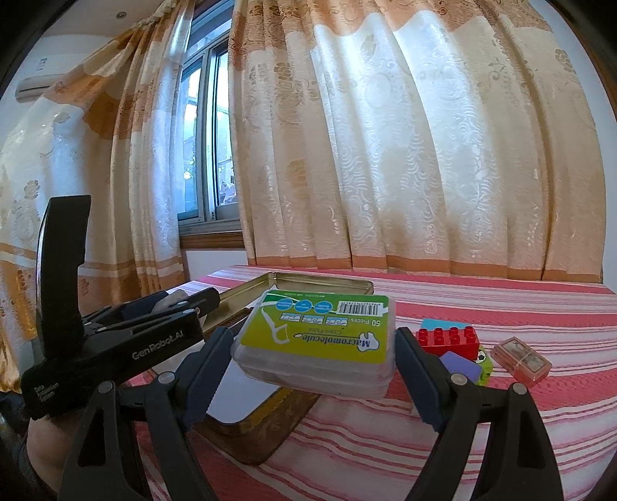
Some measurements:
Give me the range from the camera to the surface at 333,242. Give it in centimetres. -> 59.2 cm
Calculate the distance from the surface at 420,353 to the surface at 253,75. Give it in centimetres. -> 77.2 cm
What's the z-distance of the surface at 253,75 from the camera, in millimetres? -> 520 mm
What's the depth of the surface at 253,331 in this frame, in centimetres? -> 11.1 cm
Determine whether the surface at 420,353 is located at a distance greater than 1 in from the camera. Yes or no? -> Yes
